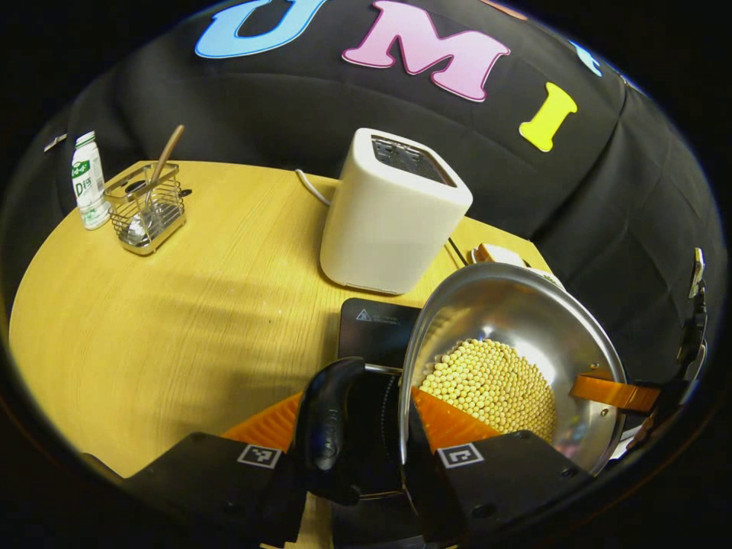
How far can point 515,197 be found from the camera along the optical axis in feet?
2.106

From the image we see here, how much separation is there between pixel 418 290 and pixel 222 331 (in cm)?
24.2

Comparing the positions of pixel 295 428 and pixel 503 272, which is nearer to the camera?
pixel 295 428

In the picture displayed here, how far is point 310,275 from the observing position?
0.297 m

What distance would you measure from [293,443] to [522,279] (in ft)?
0.748

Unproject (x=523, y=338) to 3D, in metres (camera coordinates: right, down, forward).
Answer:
(0.170, 0.077, 0.218)

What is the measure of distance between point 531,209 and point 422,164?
66.6 centimetres

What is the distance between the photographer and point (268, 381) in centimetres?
19.0

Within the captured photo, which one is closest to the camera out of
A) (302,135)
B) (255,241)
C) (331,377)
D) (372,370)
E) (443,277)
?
(331,377)

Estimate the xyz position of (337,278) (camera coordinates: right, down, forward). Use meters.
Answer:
(-0.032, 0.005, 0.279)

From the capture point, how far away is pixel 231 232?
0.999ft

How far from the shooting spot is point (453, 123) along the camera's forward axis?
0.468m

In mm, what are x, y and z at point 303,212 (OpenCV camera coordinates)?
(-102, -116, 387)

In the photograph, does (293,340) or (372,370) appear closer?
(372,370)

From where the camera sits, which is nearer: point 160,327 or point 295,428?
point 295,428

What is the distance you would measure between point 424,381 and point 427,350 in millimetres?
28

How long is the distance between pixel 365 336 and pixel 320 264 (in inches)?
5.14

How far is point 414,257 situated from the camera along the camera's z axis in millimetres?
248

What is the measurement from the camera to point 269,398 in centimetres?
17.8

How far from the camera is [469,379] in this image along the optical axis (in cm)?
17.4

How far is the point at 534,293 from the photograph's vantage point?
0.204 metres

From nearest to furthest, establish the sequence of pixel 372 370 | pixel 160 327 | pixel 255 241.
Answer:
1. pixel 372 370
2. pixel 160 327
3. pixel 255 241

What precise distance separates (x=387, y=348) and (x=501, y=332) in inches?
4.94
